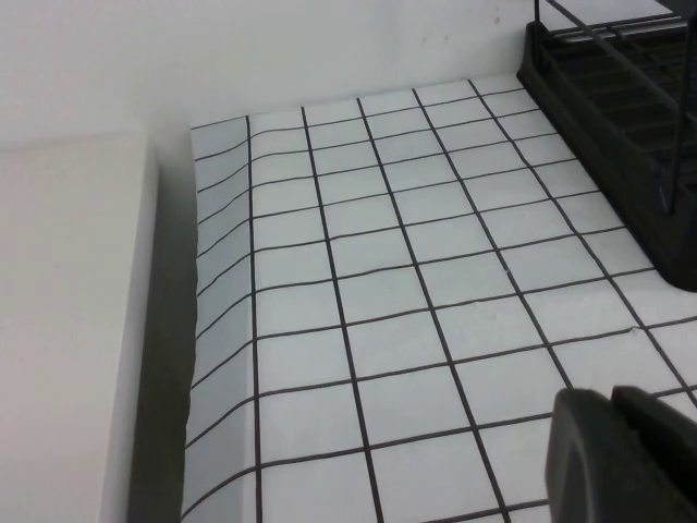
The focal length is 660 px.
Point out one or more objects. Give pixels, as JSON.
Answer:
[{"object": "white block", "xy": [66, 327]}]

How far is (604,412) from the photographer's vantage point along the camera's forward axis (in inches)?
4.01

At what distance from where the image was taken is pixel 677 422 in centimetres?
9.9

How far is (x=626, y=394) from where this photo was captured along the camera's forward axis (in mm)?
111

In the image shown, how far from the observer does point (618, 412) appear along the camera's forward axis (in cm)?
10.3

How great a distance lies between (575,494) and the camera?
0.102 m

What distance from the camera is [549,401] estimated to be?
1.290 feet

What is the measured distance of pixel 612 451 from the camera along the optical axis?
0.297 ft

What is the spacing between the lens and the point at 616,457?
0.089m
